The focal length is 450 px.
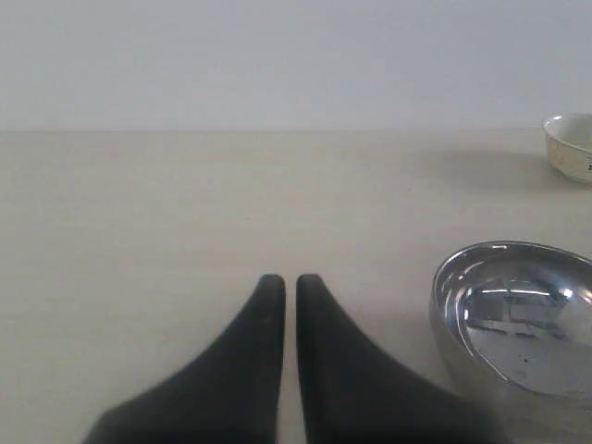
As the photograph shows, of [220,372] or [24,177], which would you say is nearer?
[220,372]

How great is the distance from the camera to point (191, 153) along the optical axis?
612 mm

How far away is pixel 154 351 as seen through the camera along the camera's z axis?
1.106ft

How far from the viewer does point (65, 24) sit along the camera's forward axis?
2.004 ft

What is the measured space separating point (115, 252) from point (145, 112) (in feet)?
1.009

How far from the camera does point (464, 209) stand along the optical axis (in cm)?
50.0

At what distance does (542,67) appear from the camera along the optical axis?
2.062ft

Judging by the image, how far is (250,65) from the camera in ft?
2.084

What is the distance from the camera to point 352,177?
1.837ft

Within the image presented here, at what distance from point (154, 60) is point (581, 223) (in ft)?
1.837

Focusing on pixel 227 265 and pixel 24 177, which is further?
pixel 24 177

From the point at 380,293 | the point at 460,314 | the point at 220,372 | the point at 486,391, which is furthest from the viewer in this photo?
the point at 380,293

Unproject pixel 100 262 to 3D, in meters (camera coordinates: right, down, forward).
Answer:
(-0.178, 0.056, 0.421)

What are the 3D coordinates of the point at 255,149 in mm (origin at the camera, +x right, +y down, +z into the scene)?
(-53, -71, 622)

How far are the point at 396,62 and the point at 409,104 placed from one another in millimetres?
67

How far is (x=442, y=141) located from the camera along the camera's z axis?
64.6 centimetres

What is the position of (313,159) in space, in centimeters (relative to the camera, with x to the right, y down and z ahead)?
(2.5, -5.5, 60.0)

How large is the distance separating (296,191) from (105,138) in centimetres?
30.3

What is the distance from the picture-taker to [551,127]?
0.542 metres

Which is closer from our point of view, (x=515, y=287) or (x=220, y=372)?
(x=220, y=372)

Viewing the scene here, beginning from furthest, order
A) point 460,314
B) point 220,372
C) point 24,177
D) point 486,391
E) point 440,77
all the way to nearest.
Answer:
point 440,77
point 24,177
point 460,314
point 486,391
point 220,372

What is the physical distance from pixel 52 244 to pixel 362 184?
1.104ft

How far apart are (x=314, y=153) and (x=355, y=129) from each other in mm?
105
